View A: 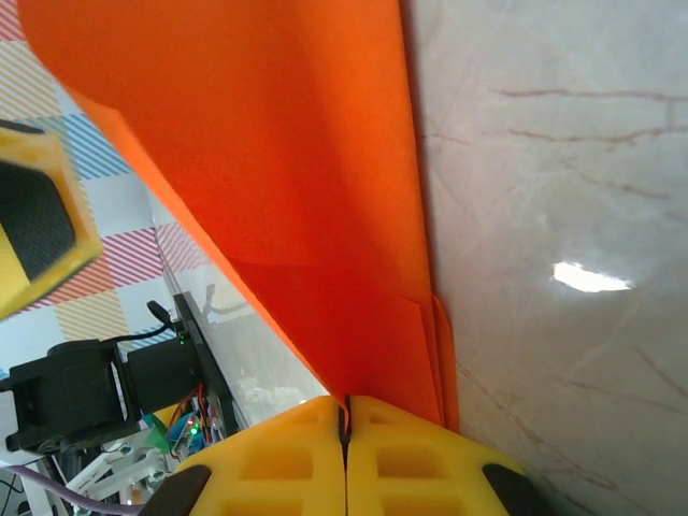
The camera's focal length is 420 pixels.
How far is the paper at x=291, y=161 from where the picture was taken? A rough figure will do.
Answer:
0.07 metres
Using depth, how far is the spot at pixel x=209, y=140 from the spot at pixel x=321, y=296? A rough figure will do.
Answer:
0.03 metres
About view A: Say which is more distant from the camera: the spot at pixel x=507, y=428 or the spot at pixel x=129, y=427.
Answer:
the spot at pixel x=129, y=427
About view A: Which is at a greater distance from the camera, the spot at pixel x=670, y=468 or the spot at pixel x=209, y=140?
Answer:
the spot at pixel x=209, y=140
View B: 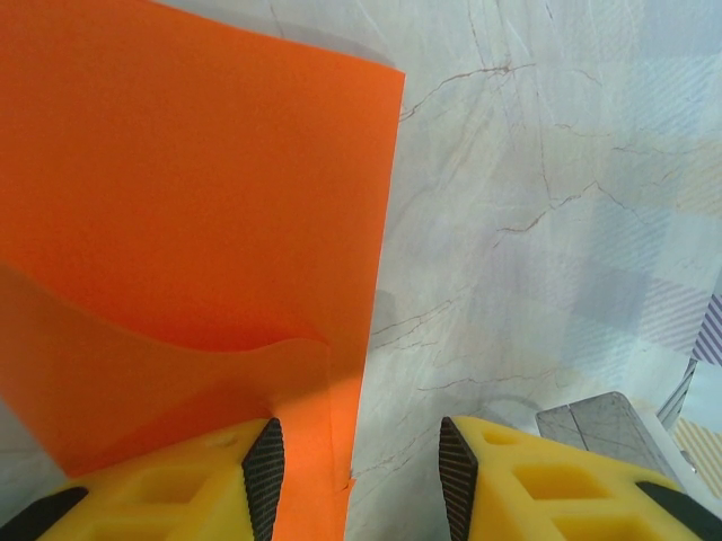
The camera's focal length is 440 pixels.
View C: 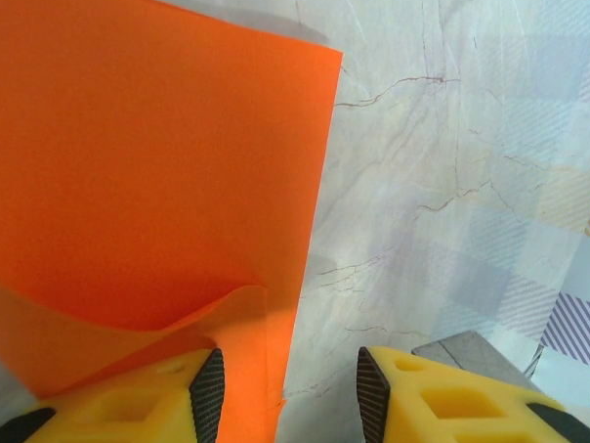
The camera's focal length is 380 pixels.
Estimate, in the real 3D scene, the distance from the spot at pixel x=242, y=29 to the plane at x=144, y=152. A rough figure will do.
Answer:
0.03 metres
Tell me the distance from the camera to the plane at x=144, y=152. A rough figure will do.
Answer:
0.06 metres
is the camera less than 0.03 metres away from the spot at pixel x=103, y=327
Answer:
no
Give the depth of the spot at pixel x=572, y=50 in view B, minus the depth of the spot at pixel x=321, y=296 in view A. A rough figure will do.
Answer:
0.06 metres
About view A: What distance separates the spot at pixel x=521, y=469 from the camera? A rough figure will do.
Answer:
0.06 metres
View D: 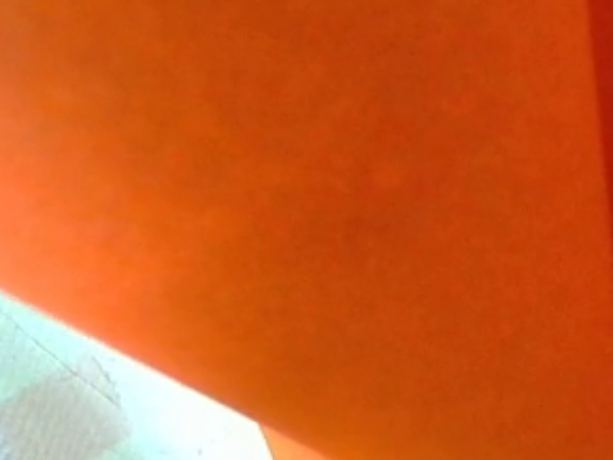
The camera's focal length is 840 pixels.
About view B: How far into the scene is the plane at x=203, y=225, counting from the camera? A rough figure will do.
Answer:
0.07 metres
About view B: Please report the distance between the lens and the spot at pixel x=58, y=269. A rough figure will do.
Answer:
0.06 metres
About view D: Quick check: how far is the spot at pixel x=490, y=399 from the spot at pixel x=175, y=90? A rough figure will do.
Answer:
0.04 metres
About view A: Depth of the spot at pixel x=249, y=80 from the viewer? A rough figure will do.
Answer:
0.07 metres
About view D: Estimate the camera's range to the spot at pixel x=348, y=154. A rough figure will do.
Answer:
0.07 metres
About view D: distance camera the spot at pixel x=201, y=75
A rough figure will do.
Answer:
0.07 metres
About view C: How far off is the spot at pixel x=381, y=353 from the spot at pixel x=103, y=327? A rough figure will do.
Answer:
0.06 metres
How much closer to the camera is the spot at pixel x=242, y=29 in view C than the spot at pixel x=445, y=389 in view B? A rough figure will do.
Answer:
0.07 metres
